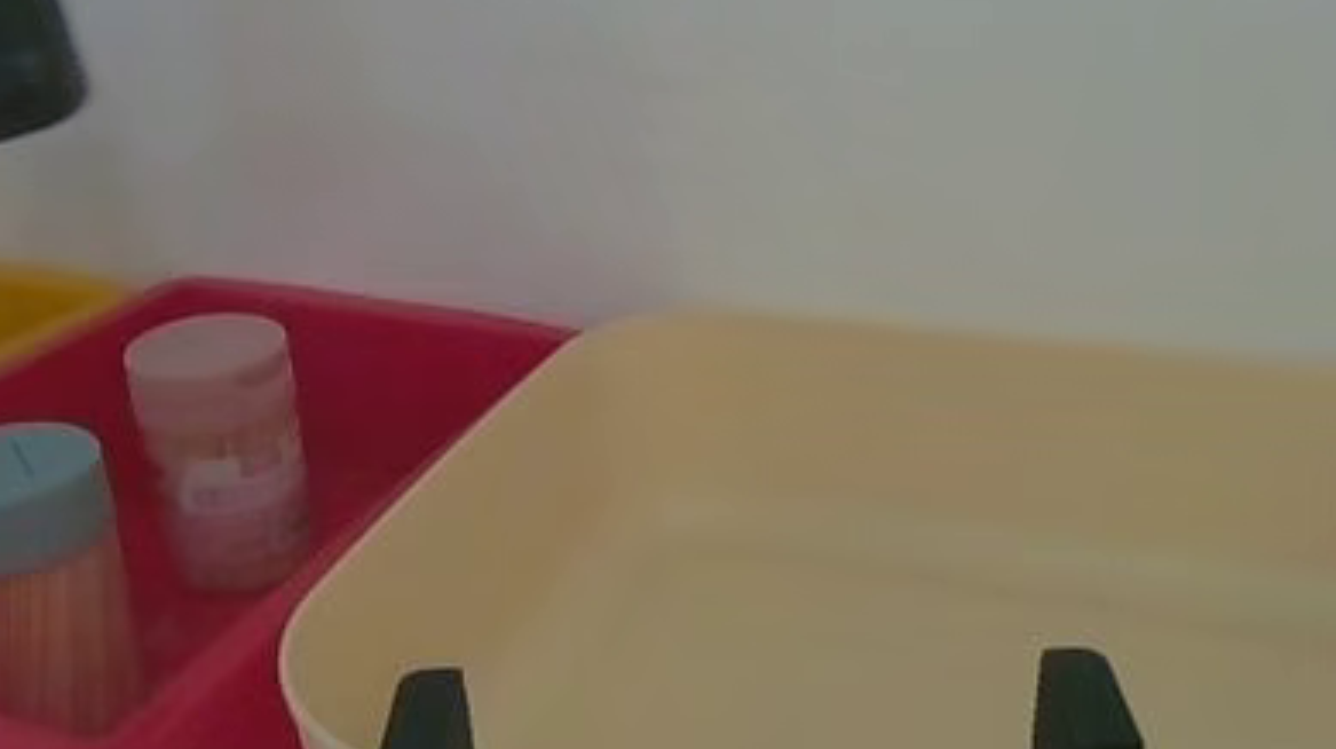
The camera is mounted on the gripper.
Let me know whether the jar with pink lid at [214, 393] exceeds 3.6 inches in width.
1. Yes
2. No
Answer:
2
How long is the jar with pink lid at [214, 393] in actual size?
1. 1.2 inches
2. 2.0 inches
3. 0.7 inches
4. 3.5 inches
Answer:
4
